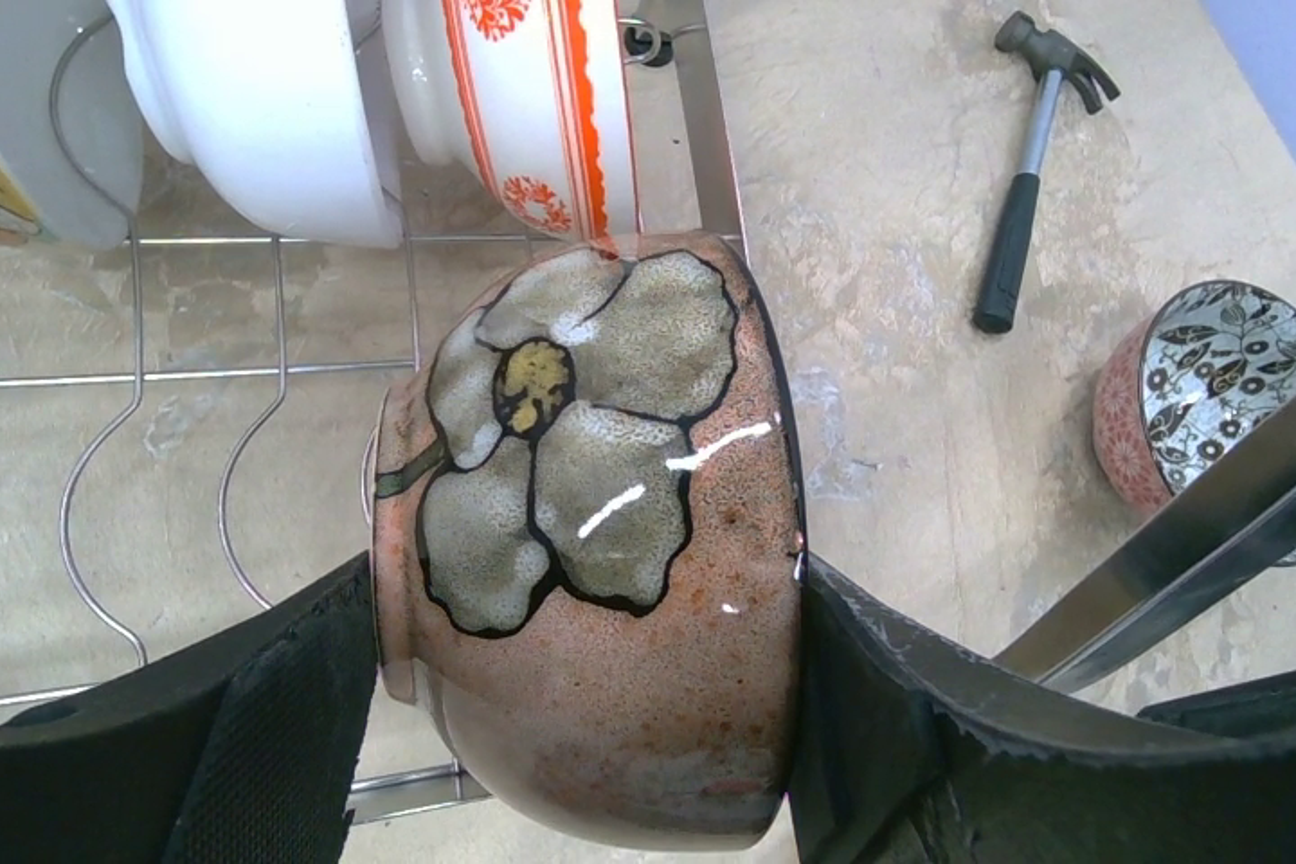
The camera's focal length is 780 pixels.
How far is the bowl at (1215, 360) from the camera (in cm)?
33.7
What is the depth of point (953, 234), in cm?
35.5
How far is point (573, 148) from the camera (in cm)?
18.9
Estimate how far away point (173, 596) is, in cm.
24.5
